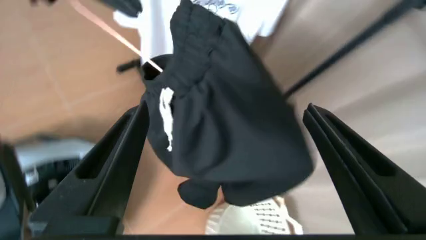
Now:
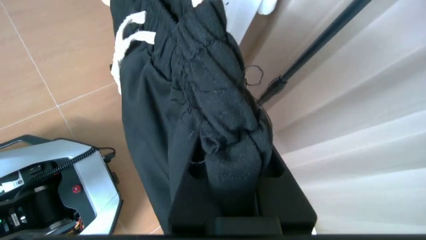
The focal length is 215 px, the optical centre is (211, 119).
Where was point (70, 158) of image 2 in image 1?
[81, 156]
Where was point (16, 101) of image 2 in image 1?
[29, 99]
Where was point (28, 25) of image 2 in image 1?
[41, 24]
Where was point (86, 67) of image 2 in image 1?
[95, 67]
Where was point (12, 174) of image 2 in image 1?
[29, 169]
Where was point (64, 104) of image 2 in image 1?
[73, 103]
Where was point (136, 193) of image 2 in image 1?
[138, 189]
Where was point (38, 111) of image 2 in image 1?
[49, 109]
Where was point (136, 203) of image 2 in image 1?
[139, 198]
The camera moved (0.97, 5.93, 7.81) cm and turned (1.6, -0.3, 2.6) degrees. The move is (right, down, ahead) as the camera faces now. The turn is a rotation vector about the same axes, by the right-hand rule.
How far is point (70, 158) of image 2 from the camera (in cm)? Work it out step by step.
Match in image 1: (81, 156)
Lens distortion: small
Corrected for the turn = (81, 156) rotated by (-1.6, 0.3, -2.6) degrees = (84, 168)
Parallax in x = 84 - 70 = 14 px
Pixels from centre = 84 - 211 = -127 px
Depth = (focal length * move right - pixels from centre * move ahead) / parallax = (215 * 0.97 - (-127) * 7.81) / 14 = (208.55 - (-991.87)) / 14 = 1200.42 / 14 = 85.7 cm
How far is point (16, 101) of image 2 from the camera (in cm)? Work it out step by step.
Match in image 1: (29, 99)
Lens distortion: small
Corrected for the turn = (29, 99) rotated by (-1.6, 0.3, -2.6) degrees = (31, 113)
Parallax in x = 31 - 16 = 15 px
Pixels from centre = 31 - 211 = -180 px
Depth = (focal length * move right - pixels from centre * move ahead) / parallax = (215 * 0.97 - (-180) * 7.81) / 15 = (208.55 - (-1405.8)) / 15 = 1614.35 / 15 = 107.6 cm
